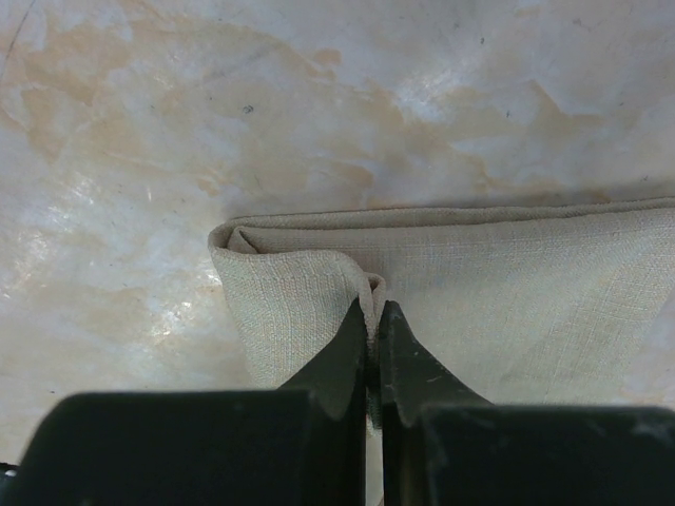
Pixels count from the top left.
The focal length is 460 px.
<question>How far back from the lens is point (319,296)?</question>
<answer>0.149 meters</answer>
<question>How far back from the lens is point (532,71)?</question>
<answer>0.120 meters</answer>
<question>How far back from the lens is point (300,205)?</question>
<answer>0.148 meters</answer>
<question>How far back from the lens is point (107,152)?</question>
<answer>0.135 meters</answer>
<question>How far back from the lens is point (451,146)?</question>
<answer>0.135 meters</answer>
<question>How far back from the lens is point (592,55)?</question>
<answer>0.118 meters</answer>
